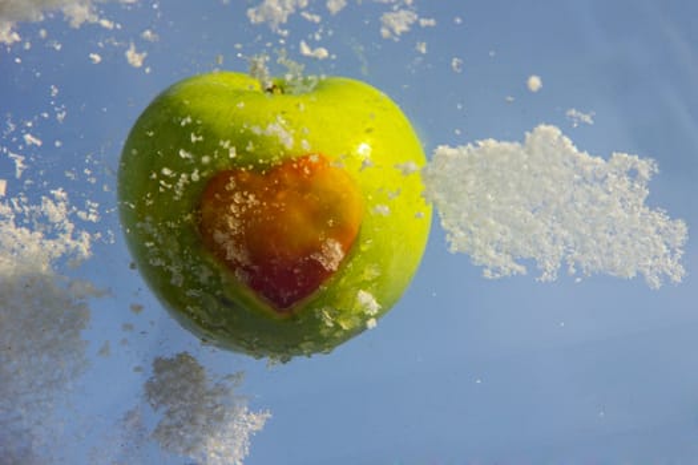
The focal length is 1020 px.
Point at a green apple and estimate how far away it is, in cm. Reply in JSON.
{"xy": [273, 207], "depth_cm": 24.4}
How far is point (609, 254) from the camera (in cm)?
27.6
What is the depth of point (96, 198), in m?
0.297
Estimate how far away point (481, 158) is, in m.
0.258
